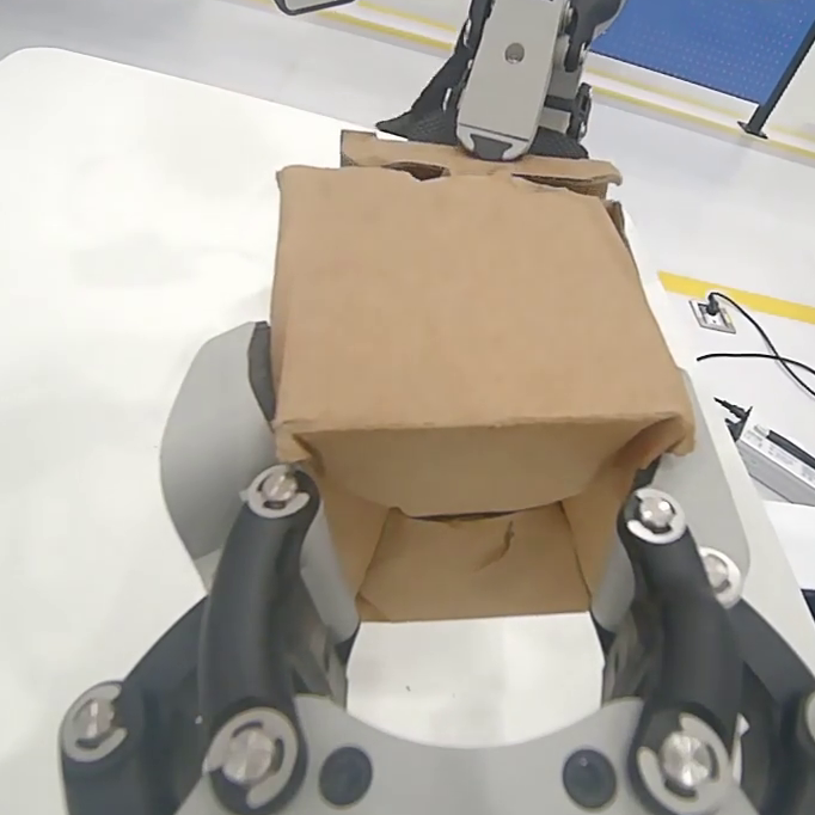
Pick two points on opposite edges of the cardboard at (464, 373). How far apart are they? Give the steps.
True size ≈ 6.9 cm
Endpoints: (275, 380), (675, 366)
Size in pixels = √((675 − 275)² + (380 − 366)²) = 400 px
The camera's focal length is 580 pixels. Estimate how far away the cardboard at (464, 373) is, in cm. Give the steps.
Depth = focal length × true size ÷ size in pixels = 580 × 6.9 ÷ 400 = 10.0 cm
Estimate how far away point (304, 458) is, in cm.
9.2
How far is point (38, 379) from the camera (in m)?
0.271
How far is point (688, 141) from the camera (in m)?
2.740
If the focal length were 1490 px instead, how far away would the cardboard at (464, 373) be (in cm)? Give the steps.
Depth = focal length × true size ÷ size in pixels = 1490 × 6.9 ÷ 400 = 25.7 cm
